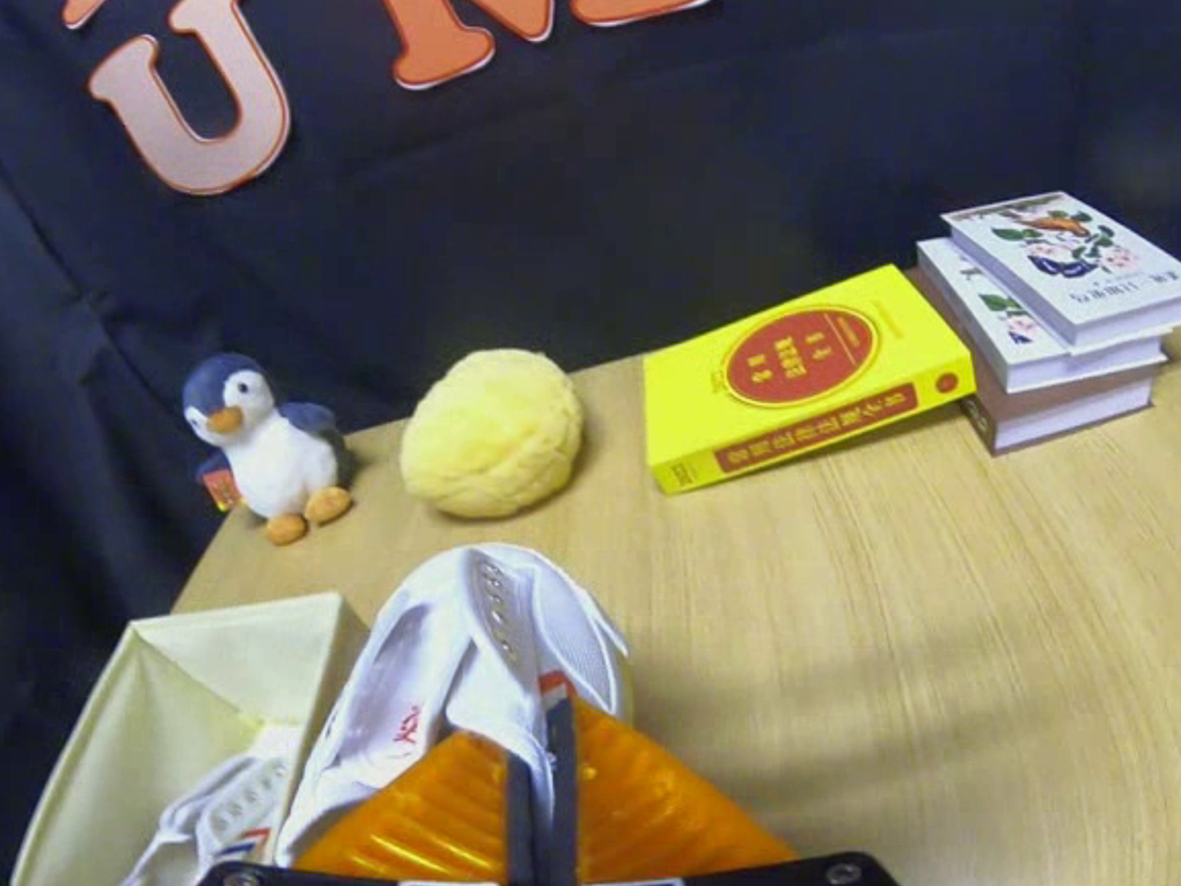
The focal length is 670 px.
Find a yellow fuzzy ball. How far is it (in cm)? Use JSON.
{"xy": [492, 434], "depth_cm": 53.1}
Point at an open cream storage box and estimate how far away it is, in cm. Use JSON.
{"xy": [152, 713], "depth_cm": 34.2}
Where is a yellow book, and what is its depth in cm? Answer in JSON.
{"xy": [801, 379], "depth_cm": 50.1}
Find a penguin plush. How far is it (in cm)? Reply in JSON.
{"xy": [275, 449], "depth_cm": 65.6}
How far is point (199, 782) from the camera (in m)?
0.34
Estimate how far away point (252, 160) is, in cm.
72.1
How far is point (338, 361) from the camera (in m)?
0.91
